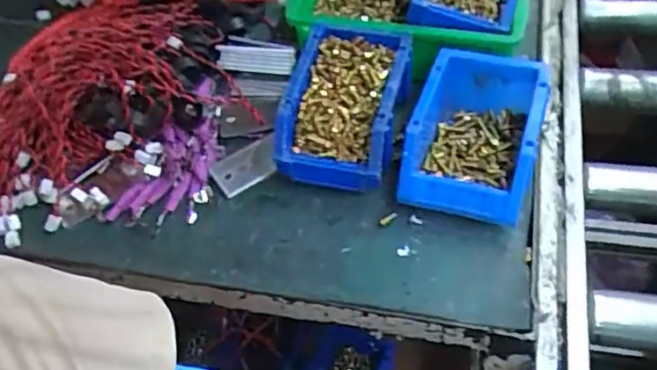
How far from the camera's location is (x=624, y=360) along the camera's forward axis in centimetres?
107.7

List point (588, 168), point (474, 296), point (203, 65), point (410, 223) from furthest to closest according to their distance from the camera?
point (203, 65), point (588, 168), point (410, 223), point (474, 296)

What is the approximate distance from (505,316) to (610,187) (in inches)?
9.12

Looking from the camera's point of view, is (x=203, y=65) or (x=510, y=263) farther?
(x=203, y=65)

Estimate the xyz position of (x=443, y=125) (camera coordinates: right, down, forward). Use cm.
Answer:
(11.5, -5.9, 59.5)

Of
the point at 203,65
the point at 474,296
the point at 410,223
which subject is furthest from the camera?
the point at 203,65

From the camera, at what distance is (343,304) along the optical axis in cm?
49.6

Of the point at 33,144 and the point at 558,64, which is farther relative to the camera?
the point at 558,64

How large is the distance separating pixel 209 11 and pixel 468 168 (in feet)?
1.212

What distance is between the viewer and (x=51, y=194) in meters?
0.589

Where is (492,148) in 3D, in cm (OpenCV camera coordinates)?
(15.6, -3.4, 56.2)

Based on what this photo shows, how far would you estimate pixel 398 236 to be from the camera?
1.757 feet

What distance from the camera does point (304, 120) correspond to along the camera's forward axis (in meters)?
0.558

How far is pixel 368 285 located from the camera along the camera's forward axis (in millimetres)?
507

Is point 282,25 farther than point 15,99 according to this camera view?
Yes

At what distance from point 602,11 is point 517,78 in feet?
1.151

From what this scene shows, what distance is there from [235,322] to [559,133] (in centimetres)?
50.3

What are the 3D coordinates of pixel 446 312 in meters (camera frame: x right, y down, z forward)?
(0.095, 0.102, 0.477)

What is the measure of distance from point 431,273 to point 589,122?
60.1 centimetres

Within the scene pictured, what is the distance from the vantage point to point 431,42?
24.51 inches

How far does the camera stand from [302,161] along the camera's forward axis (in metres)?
0.550

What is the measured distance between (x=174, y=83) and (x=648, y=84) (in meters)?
0.532

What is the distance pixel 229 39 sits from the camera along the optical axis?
695mm
